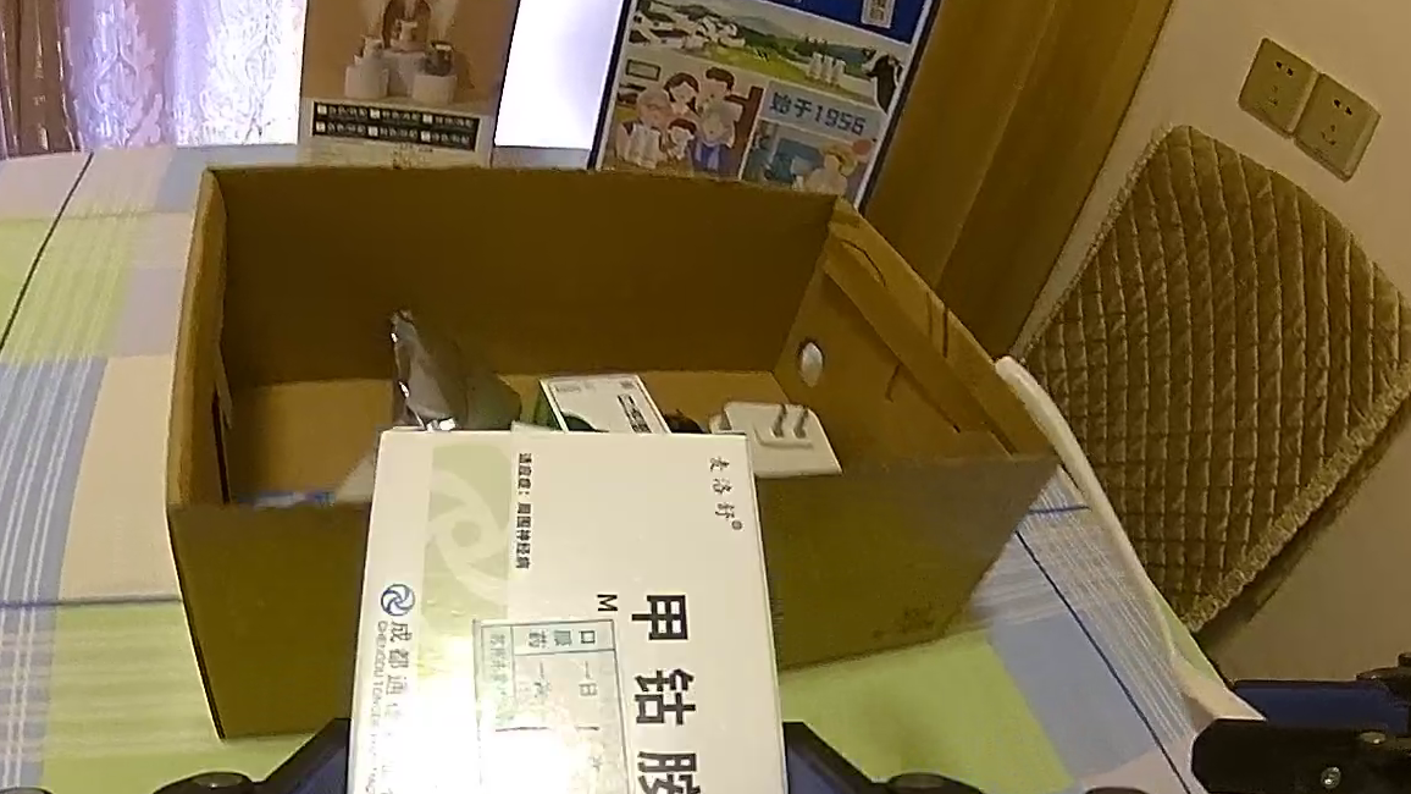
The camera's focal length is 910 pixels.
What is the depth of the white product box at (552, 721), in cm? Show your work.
True size: about 6.7 cm
Endpoints: (352, 720), (780, 724)
Size in pixels = sqrt((780 - 352)^2 + (724 - 720)^2) = 428 px
Distance from the camera = focal length * true size / size in pixels = 910 * 6.7 / 428 = 14.2 cm
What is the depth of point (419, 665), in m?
0.14
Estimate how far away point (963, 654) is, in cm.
42.6
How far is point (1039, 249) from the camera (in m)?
1.01
